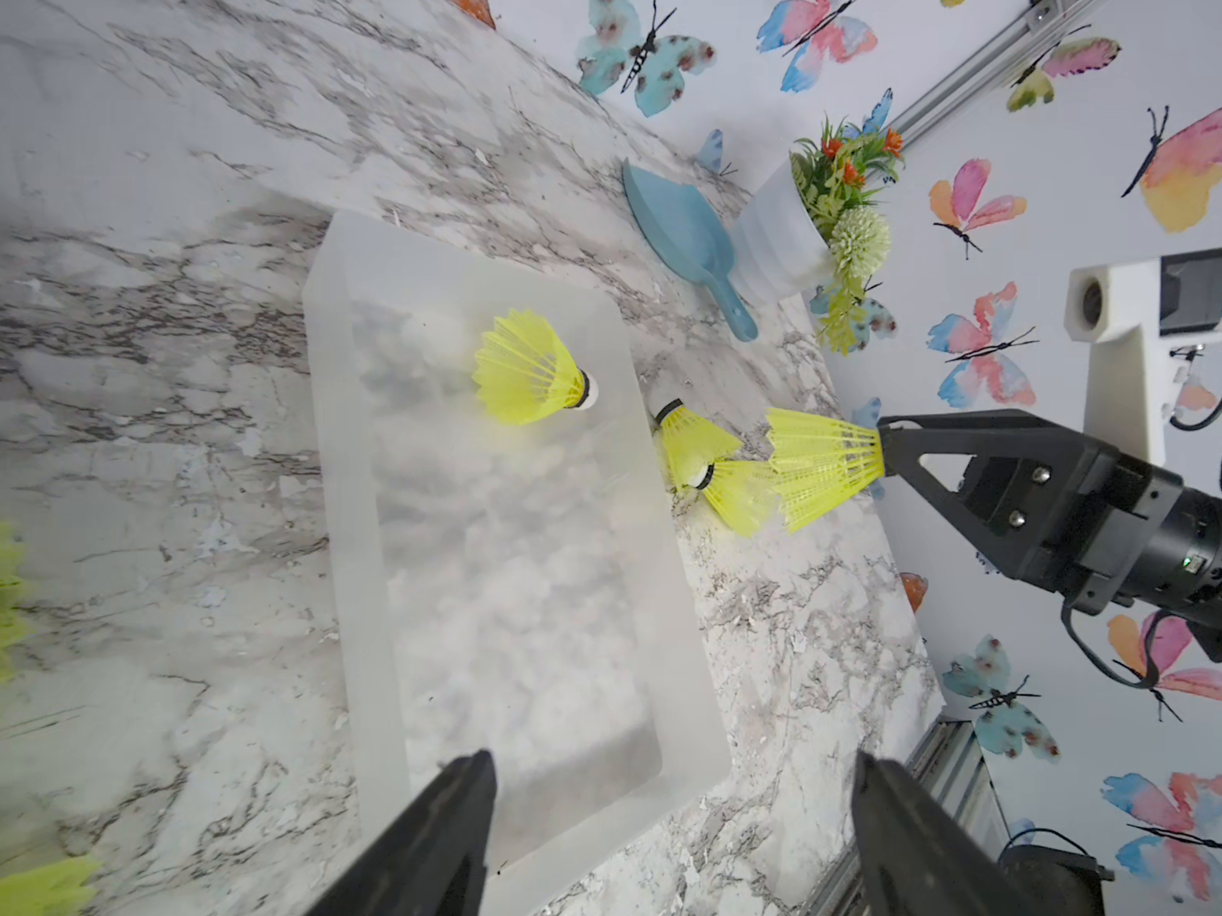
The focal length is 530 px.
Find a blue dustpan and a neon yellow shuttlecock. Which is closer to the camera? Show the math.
Blue dustpan: pixel (671, 198), depth ~ 56.8 cm
Neon yellow shuttlecock: pixel (529, 377), depth ~ 30.7 cm
Compare the depths: 30.7 < 56.8
Closer: neon yellow shuttlecock
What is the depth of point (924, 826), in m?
0.074
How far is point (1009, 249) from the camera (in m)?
0.664
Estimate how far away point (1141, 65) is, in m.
0.582
